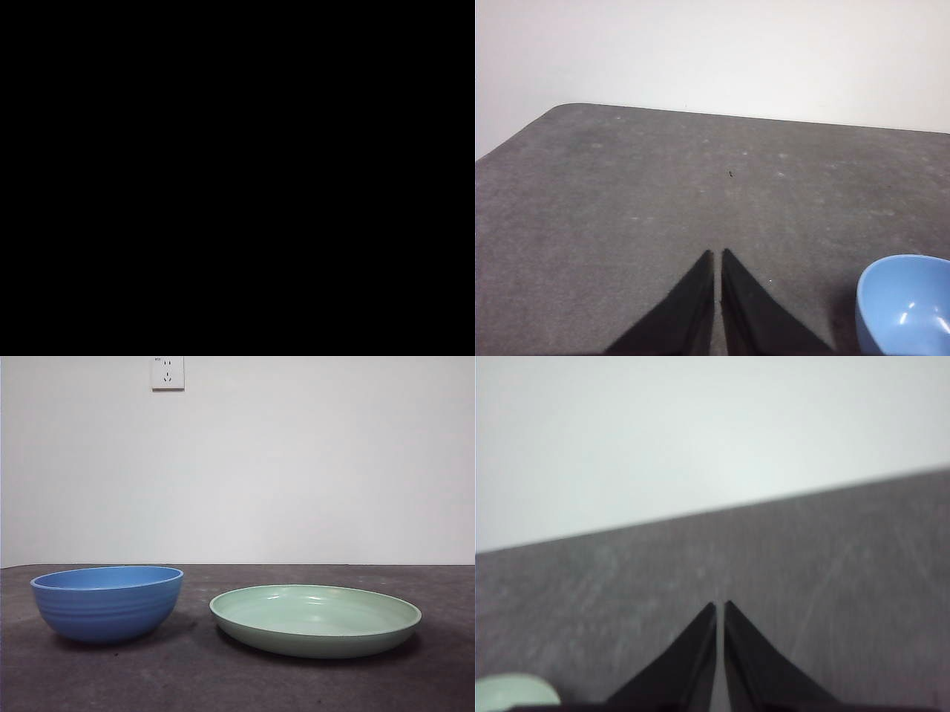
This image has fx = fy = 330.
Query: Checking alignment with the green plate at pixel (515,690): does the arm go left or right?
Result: left
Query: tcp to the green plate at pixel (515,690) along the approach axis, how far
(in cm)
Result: 13.4 centimeters
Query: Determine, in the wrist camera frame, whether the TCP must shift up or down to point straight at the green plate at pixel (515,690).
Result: down
